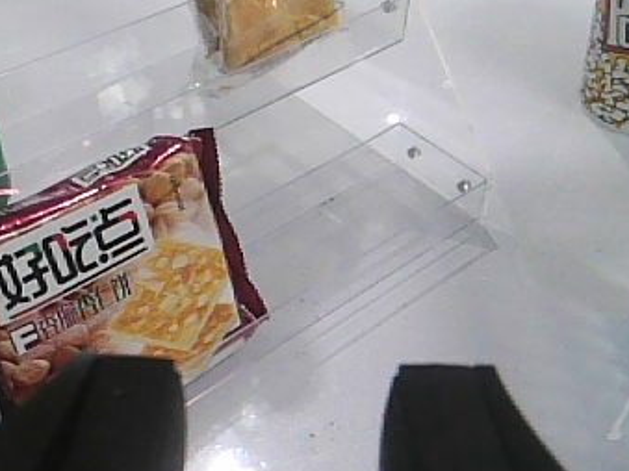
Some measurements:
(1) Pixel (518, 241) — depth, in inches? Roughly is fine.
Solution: 22
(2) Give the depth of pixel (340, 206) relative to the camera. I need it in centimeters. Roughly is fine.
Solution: 59
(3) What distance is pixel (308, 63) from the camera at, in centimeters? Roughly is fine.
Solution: 52
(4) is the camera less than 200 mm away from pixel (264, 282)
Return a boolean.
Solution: False
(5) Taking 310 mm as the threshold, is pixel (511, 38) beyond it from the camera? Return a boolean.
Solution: True
